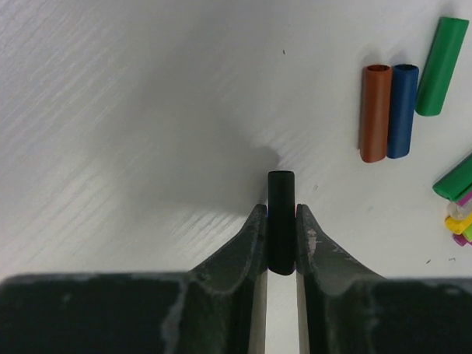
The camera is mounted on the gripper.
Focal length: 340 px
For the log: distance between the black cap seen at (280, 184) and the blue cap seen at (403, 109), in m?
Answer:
Approximately 0.063 meters
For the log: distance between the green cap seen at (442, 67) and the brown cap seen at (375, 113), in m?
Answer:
Approximately 0.036 meters
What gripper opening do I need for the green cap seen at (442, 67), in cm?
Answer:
Approximately 1.2 centimeters
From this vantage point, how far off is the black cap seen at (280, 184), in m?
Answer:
Approximately 0.130 meters
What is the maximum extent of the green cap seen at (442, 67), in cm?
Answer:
Approximately 4.2 centimeters
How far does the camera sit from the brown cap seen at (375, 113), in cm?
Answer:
Approximately 14.0 centimeters
